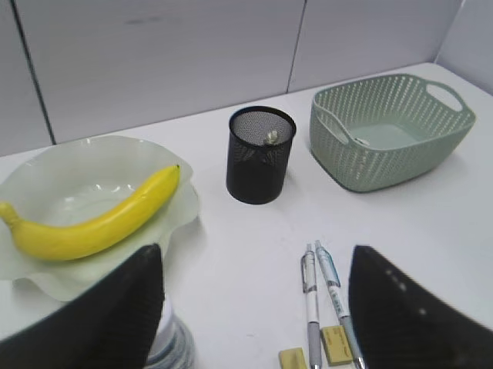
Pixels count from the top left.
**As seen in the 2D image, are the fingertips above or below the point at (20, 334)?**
Above

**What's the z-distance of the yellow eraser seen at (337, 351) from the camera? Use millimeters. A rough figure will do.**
Roughly 346 millimeters

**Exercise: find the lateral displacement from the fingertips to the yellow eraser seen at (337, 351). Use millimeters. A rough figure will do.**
78 millimeters to the right

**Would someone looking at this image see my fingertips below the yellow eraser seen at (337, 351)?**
No

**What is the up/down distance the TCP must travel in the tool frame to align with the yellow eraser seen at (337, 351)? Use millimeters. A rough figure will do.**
202 millimeters down

